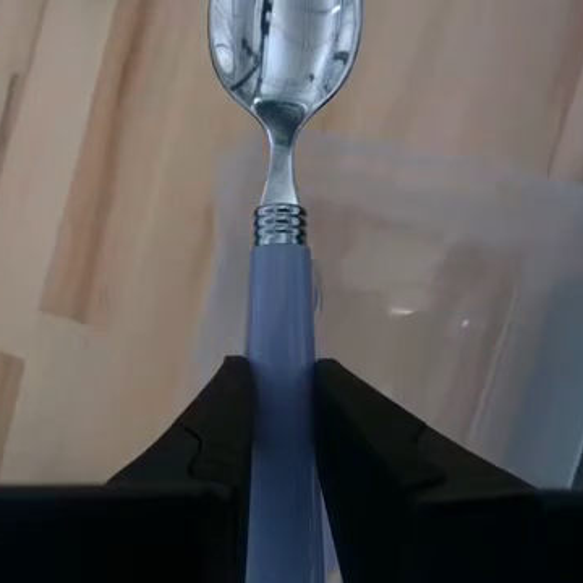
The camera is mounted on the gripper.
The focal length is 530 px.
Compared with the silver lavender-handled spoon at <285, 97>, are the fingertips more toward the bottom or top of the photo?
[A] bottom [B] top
A
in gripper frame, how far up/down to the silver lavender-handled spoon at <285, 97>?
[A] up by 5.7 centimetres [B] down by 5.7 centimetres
A
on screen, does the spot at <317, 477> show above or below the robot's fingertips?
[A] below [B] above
A
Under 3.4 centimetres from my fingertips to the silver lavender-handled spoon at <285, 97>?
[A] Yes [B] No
B
